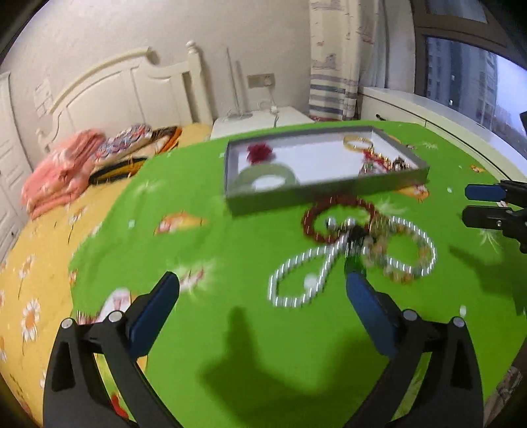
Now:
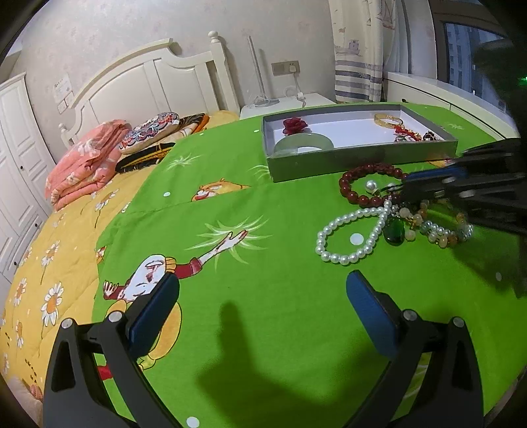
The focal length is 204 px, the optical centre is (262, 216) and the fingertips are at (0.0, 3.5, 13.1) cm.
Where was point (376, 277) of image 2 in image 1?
[331, 317]
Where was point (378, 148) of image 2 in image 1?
[341, 182]
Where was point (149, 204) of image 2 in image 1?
[115, 233]
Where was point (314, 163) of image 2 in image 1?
[273, 199]
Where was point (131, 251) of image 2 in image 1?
[100, 281]
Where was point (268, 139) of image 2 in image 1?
[231, 170]
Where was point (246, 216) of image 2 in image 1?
[204, 256]
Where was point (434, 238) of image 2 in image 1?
[388, 273]
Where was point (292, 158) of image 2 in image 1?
[250, 197]
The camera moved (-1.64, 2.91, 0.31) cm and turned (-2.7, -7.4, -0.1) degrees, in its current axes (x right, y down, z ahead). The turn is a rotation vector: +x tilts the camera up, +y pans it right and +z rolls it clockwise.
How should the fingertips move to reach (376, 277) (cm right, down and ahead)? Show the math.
Same point in image 1: (331, 317)
Lens distortion: too large to triangulate
Depth ≈ 12.7 cm
Right of the camera ≈ 8.3 cm
Down from the camera ≈ 4.4 cm
Offset = (right, down, depth) - fingertips = (8.3, 4.4, 12.7) - (0.0, 3.5, 13.1) = (8.3, 0.9, -0.4) cm
If I closed now, would that point be between the fingertips? no
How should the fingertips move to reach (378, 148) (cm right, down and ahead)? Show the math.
Same point in image 1: (341, 182)
Lens distortion: too large to triangulate
Depth ≈ 19.4 cm
Right of the camera ≈ 13.2 cm
Down from the camera ≈ -7.7 cm
Offset = (right, down, depth) - fingertips = (13.2, -7.7, 19.4) - (0.0, 3.5, 13.1) = (13.2, -11.2, 6.3) cm
If I closed now, would that point be between the fingertips? no
